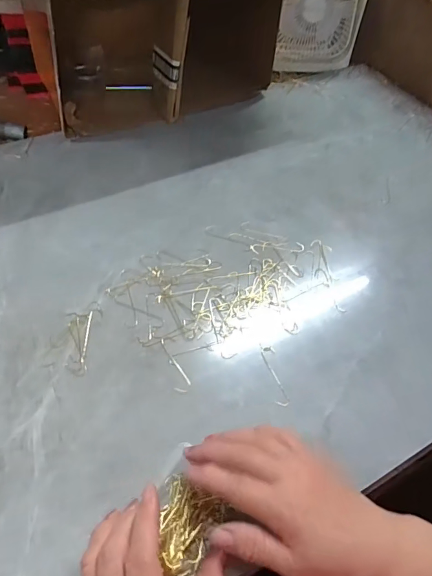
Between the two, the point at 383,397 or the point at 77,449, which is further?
the point at 383,397

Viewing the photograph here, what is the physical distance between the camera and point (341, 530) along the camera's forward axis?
0.926ft

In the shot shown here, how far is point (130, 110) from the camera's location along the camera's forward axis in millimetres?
703

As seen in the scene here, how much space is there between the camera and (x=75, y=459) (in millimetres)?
355

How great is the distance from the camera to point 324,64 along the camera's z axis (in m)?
0.869

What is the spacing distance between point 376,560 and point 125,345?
0.892ft

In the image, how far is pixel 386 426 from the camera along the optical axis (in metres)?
0.399

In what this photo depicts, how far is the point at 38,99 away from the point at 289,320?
594mm

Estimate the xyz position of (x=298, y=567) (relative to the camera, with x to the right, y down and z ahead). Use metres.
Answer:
(0.053, 0.181, 0.277)

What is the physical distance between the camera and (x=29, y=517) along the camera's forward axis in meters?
0.327

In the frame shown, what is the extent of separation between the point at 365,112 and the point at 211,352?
0.576m

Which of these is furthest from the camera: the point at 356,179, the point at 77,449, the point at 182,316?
the point at 356,179

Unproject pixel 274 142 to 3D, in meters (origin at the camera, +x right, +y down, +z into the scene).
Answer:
(0.092, -0.230, 0.674)

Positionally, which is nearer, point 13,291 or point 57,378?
point 57,378

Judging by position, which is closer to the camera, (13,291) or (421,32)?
(13,291)

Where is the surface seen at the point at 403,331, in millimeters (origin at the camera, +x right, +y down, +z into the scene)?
(203, 47, 464)

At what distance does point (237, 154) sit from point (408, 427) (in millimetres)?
438

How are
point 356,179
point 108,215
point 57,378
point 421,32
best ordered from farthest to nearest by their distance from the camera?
point 421,32 > point 356,179 > point 108,215 > point 57,378

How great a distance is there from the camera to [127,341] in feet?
1.403

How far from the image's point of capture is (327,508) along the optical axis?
29.1 centimetres

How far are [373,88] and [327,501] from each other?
0.789 metres

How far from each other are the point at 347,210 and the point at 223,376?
0.315 m

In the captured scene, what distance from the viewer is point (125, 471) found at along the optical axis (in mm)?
351
